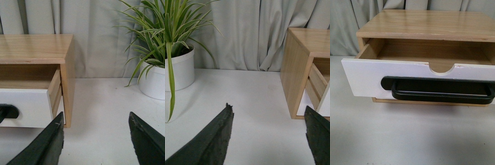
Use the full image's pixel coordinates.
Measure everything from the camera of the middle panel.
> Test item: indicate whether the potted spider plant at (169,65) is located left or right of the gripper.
Left
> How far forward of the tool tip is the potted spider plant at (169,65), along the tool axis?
247 millimeters
